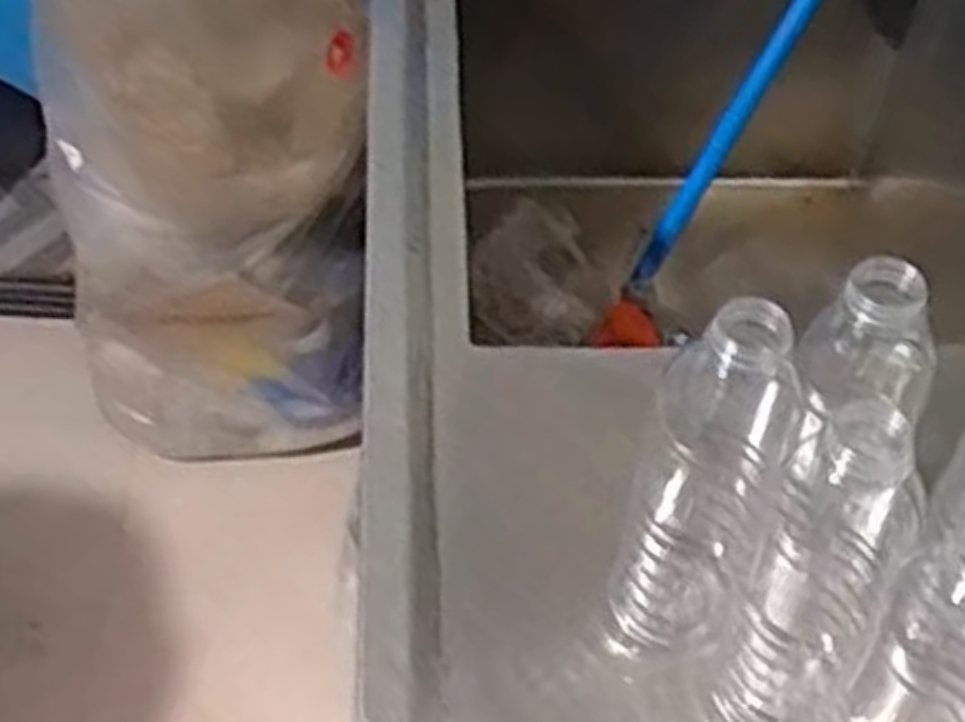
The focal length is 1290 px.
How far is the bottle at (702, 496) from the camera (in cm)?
56.1
